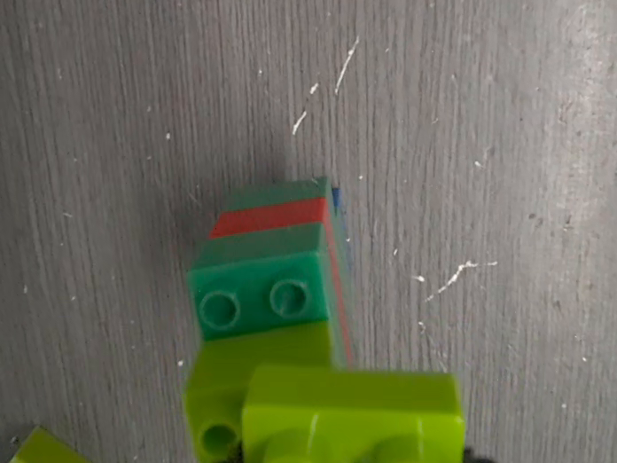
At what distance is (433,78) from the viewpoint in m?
0.216

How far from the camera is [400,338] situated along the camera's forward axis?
25.2 cm

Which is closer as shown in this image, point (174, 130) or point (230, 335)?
point (230, 335)

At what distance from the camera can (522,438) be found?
266 millimetres

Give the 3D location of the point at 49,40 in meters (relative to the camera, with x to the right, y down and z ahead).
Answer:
(-0.095, -0.067, 0.219)

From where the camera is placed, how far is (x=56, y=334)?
26.0cm

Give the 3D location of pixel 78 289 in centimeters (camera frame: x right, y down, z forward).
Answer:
(-9.3, 2.0, 25.2)

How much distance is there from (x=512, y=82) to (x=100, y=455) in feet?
0.751

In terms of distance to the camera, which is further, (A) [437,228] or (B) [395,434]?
(A) [437,228]

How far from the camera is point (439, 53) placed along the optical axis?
0.213m

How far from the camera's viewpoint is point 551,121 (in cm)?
21.9

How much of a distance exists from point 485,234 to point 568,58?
0.070 meters

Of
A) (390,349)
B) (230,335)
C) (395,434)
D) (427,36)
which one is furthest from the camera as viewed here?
(390,349)

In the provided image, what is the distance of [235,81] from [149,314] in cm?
9.8

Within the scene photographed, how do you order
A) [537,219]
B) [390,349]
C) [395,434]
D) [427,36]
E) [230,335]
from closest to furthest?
[395,434]
[230,335]
[427,36]
[537,219]
[390,349]

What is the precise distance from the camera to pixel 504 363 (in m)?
0.254

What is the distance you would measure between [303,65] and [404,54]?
0.038 meters

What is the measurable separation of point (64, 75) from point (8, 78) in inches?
0.83

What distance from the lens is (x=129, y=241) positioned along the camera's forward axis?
244 mm

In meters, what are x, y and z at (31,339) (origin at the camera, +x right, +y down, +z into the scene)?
(-0.114, 0.040, 0.261)

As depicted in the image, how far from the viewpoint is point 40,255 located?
248 millimetres

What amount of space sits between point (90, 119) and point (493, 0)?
156mm

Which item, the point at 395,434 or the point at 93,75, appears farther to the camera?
the point at 93,75
